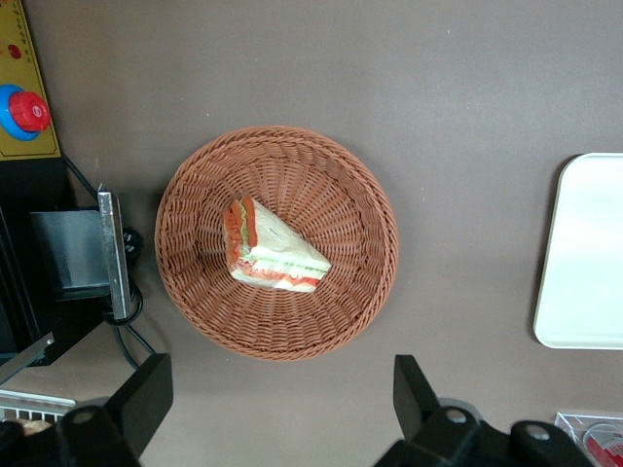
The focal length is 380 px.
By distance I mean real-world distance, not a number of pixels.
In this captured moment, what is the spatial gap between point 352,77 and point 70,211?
36.1 centimetres

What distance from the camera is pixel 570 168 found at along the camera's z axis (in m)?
0.46

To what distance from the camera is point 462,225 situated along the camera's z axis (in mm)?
491

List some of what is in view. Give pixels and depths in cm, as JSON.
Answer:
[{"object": "basket", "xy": [186, 204], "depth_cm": 46.2}, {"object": "sandwich", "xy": [271, 251], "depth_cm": 38.2}]

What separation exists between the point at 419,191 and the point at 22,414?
26.35 inches

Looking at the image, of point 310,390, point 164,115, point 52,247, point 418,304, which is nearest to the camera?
point 52,247

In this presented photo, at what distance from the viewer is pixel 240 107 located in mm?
462

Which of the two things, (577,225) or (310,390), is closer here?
(577,225)

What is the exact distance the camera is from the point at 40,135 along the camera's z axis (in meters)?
0.44

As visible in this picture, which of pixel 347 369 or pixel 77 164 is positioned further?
pixel 347 369

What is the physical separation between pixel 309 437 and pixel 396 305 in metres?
0.26

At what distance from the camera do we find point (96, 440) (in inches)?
3.67

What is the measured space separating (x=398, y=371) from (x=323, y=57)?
1.324 ft

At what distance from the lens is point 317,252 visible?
0.47 meters

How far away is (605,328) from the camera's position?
52.1 cm

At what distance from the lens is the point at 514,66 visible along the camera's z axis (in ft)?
1.44

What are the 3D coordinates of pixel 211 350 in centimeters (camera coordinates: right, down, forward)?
(-15.1, 16.6, 55.6)

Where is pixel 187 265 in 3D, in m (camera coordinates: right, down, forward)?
(-0.165, 0.035, 0.491)
